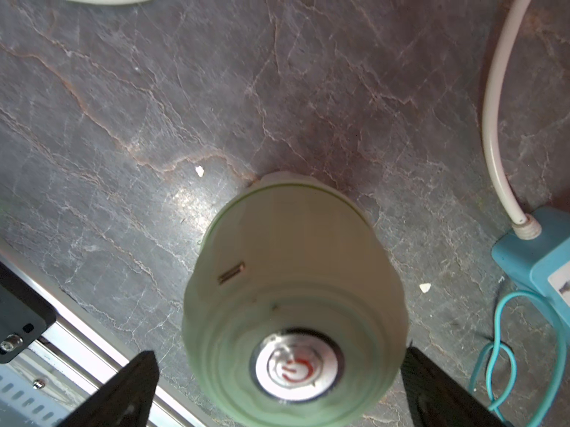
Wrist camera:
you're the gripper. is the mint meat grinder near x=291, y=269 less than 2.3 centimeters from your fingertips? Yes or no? No.
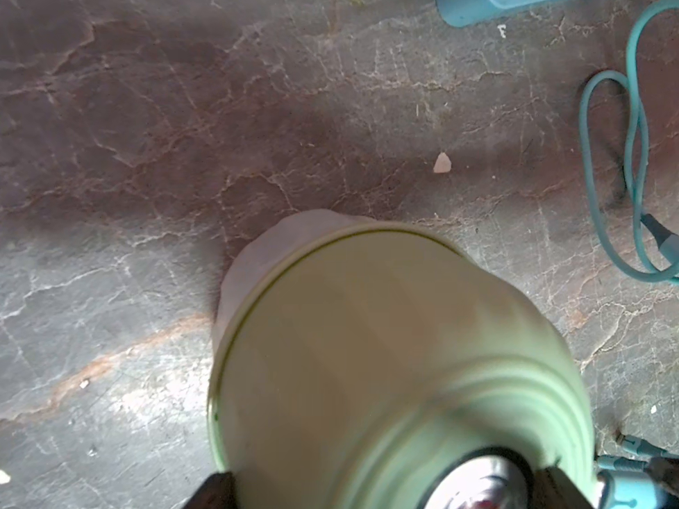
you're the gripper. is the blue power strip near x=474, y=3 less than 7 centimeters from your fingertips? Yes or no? No.
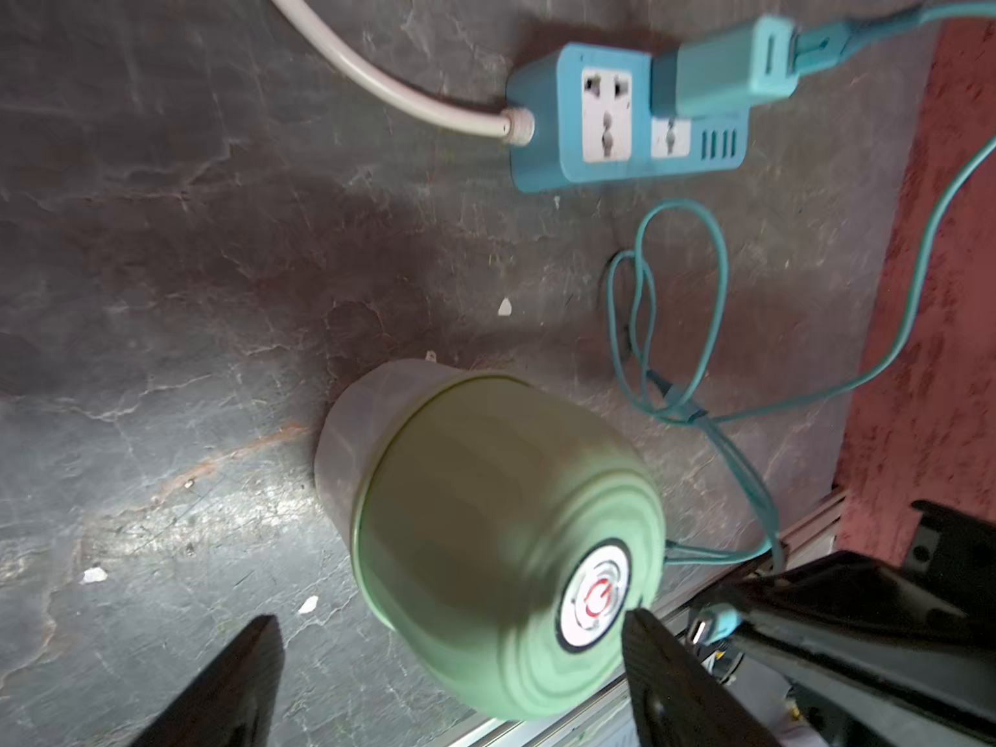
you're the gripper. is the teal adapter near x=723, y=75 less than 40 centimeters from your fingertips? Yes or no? Yes.
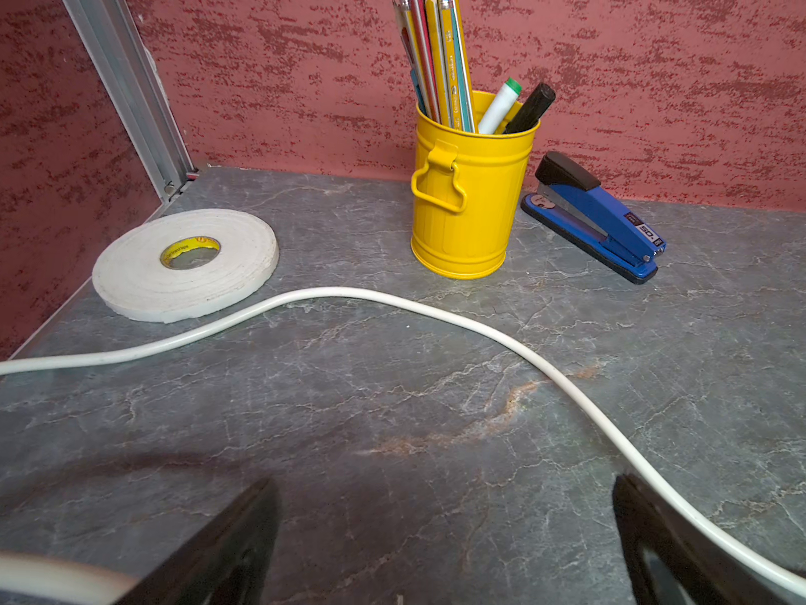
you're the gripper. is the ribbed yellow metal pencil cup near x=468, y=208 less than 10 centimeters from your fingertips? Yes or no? No.
